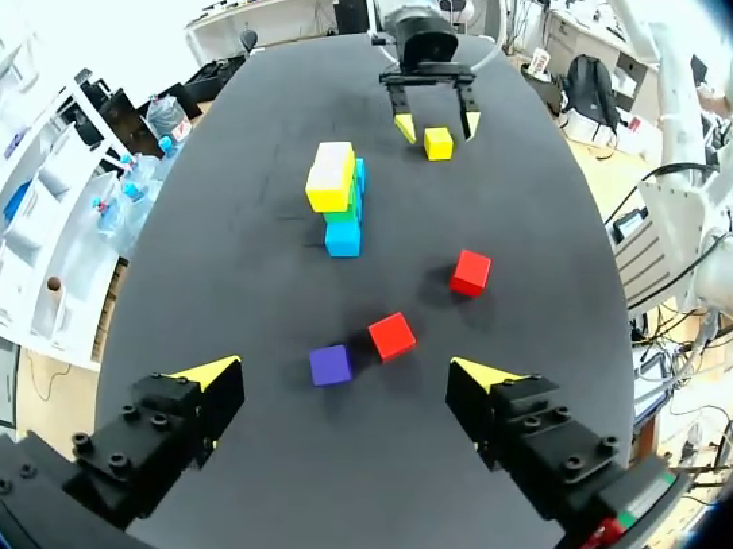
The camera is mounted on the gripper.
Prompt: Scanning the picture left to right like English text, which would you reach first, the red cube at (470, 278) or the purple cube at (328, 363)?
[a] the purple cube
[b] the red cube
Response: a

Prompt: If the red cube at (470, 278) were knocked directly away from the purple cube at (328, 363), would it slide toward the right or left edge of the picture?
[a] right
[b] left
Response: a

